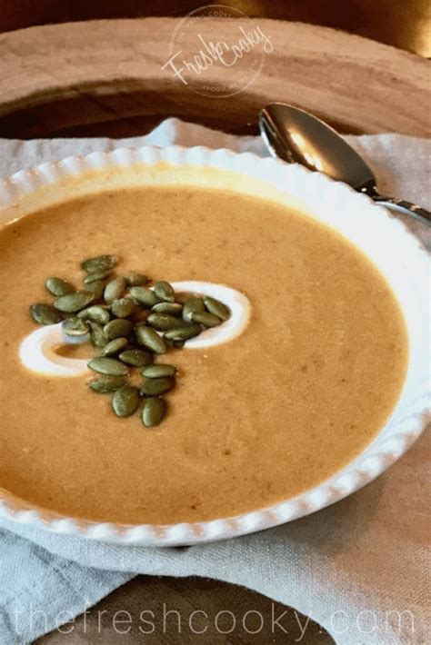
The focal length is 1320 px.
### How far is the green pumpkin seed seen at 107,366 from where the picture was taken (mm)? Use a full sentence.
The green pumpkin seed seen at 107,366 appears at a camera distance of 400 millimetres.

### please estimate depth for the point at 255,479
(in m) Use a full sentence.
The distance from the camera to the point at 255,479 is 0.377 metres.

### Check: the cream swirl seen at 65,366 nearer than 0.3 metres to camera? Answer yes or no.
no

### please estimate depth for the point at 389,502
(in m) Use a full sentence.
The point at 389,502 sits 0.398 metres from the camera.

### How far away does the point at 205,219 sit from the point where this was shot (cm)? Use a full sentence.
Relative to the camera, the point at 205,219 sits at a depth of 46.8 centimetres.

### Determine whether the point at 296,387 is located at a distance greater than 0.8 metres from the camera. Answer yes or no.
no

